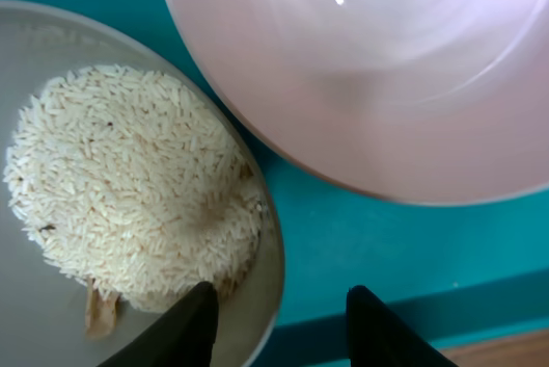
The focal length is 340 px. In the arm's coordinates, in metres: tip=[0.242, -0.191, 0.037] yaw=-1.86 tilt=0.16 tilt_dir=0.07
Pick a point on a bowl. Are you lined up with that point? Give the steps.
Bowl: at (14, 310)
Going straight down, the gripper lands at: (288, 225)
Offset right in the picture ~ -0.102 m
Offset up in the picture ~ -0.023 m
Picture right, in the arm's axes = (cos(yaw), sin(yaw)) = (cos(-1.86), sin(-1.86)) = (-0.285, -0.958)
Picture up, in the arm's axes = (-sin(yaw), cos(yaw)) = (0.958, -0.285)
Move = offset right * picture right + offset up * picture up = -0.102 * (-0.285, -0.958) + (-0.023) * (0.958, -0.285) = (0.007, 0.104) m
New position = tip + move = (0.242, -0.191) + (0.007, 0.104) = (0.249, -0.087) m
Length of the move = sqrt(0.007**2 + 0.104**2) = 0.104 m
Lined up (within 0.02 m)? 0.104 >= 0.02, so no
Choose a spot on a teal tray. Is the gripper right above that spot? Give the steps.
Teal tray: at (488, 271)
Going straight down, the gripper lands at: (288, 225)
Offset right in the picture ~ 0.086 m
Offset up in the picture ~ -0.019 m
Picture right, in the arm's axes = (cos(yaw), sin(yaw)) = (cos(-1.86), sin(-1.86)) = (-0.285, -0.958)
Picture up, in the arm's axes = (-sin(yaw), cos(yaw)) = (0.958, -0.285)
Move = offset right * picture right + offset up * picture up = 0.086 * (-0.285, -0.958) + (-0.019) * (0.958, -0.285) = (-0.043, -0.077) m
New position = tip + move = (0.242, -0.191) + (-0.043, -0.077) = (0.199, -0.268) m
Length of the move = sqrt((-0.043)**2 + (-0.077)**2) = 0.088 m
Lined up (within 0.02 m)? 0.088 >= 0.02, so no
